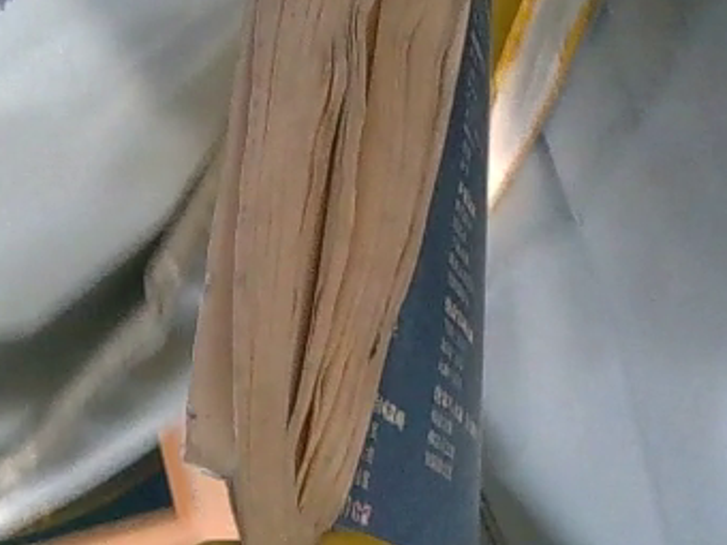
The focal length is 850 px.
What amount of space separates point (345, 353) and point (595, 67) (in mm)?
214

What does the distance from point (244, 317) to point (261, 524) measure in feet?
0.069

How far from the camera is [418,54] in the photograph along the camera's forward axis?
0.330ft

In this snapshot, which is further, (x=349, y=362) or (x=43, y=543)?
(x=43, y=543)

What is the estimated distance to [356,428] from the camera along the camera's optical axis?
0.095 metres

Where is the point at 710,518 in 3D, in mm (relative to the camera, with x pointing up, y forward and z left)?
(-76, 275, -107)

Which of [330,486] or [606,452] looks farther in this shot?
[606,452]

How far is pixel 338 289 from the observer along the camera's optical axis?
0.303ft

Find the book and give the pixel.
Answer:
(445,334)

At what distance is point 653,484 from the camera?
0.976 feet

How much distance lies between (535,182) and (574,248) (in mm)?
30

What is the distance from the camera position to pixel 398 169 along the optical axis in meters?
0.099

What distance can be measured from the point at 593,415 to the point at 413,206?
24.2cm

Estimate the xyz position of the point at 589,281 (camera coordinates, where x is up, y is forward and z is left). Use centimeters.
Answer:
(-0.3, 30.7, -7.8)

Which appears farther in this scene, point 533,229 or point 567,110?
point 533,229

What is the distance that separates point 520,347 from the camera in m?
0.358

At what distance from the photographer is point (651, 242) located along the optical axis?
0.899 ft

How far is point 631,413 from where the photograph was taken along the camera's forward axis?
300 mm
